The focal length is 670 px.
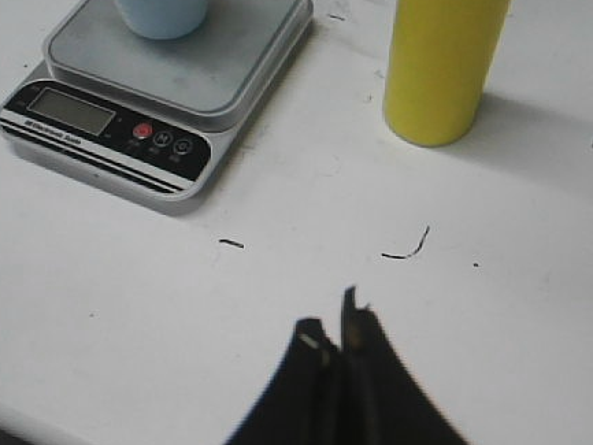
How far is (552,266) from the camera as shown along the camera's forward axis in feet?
1.315

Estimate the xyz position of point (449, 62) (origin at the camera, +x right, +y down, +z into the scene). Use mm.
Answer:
(88, -92, 381)

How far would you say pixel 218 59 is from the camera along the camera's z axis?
0.440m

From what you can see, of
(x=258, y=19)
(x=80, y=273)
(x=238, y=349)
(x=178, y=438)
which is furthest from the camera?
(x=258, y=19)

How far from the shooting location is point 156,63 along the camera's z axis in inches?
17.27

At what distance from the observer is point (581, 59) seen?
491 millimetres

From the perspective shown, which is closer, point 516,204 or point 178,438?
point 178,438

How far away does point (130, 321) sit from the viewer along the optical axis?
38.6 cm

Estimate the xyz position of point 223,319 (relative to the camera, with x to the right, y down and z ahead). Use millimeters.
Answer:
(-41, 54, 386)

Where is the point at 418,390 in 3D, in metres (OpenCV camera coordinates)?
(0.016, 0.022, 0.088)

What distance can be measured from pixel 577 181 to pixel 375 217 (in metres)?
0.136

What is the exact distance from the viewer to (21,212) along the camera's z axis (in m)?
0.424

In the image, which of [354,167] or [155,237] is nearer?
[155,237]

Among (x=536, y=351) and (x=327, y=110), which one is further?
(x=327, y=110)

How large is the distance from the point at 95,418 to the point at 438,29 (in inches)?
10.76

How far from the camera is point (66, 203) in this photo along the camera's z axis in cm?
42.8

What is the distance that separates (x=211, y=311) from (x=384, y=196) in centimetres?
13.0

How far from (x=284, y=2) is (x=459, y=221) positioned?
198 millimetres

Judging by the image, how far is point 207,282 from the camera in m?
0.398

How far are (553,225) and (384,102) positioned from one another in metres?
0.136

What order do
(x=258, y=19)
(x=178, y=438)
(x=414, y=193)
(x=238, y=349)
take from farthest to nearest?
(x=258, y=19), (x=414, y=193), (x=238, y=349), (x=178, y=438)

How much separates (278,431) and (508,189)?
1.247 ft

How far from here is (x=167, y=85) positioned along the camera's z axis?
429 mm
